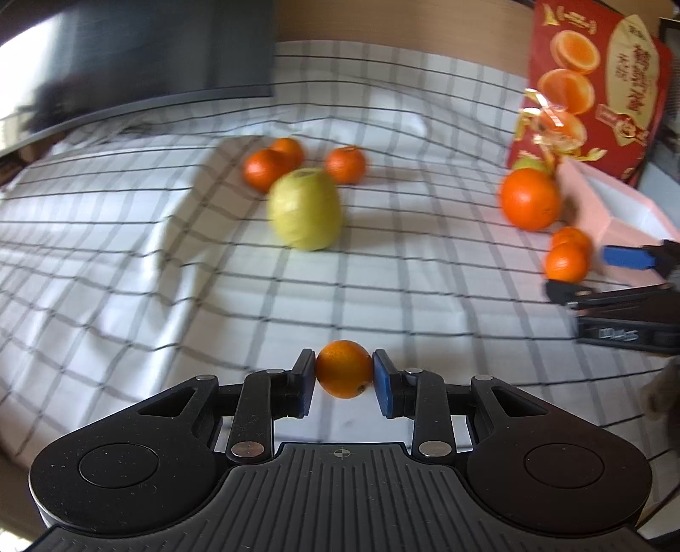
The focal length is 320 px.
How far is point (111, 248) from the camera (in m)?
0.238
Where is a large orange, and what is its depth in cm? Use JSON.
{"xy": [530, 200], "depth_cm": 26.6}
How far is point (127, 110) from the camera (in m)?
0.347
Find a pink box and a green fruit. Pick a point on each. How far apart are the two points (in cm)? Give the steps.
Pink box: pixel (600, 206), depth ≈ 24.5 cm
Green fruit: pixel (303, 202), depth ≈ 22.4 cm
Offset in the image plane ≈ 30.2 cm
Depth offset = 24.5 - 22.4 = 2.1 cm
Total distance = √(offset in the image plane² + depth offset²) = √(30.2² + 2.1²) = 30.3 cm
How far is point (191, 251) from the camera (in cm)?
24.2
